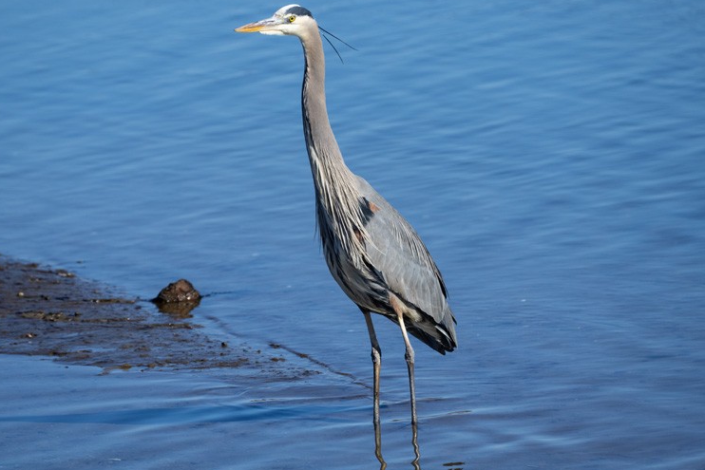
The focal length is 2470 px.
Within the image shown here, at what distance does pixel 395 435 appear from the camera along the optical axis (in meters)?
13.0

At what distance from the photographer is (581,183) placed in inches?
834

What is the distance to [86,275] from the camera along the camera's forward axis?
1843cm

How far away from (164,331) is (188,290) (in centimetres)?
109

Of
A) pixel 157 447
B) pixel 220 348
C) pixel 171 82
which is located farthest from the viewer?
pixel 171 82

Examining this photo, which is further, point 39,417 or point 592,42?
point 592,42

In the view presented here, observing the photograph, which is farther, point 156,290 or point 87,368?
point 156,290

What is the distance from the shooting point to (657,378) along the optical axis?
14218 millimetres

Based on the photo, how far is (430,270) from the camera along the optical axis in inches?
541

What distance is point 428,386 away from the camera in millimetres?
14511

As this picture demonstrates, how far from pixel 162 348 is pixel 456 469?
146 inches

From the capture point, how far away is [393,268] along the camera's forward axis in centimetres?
1322

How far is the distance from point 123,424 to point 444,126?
11.9 meters

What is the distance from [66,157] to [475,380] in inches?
430

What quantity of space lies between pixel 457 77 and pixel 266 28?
15519 millimetres

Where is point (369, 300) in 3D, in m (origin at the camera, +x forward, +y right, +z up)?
(13.45, 0.09, -0.36)

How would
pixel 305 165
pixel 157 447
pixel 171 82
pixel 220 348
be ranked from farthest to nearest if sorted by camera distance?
pixel 171 82, pixel 305 165, pixel 220 348, pixel 157 447

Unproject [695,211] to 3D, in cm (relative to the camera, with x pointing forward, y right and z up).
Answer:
(1943, 270, 19)

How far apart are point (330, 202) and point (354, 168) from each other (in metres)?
9.14

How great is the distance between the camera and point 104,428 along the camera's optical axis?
43.4 feet

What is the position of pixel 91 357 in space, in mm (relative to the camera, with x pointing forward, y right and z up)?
(15111, -1598, -751)

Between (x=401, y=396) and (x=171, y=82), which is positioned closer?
(x=401, y=396)

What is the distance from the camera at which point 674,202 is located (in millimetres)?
19850
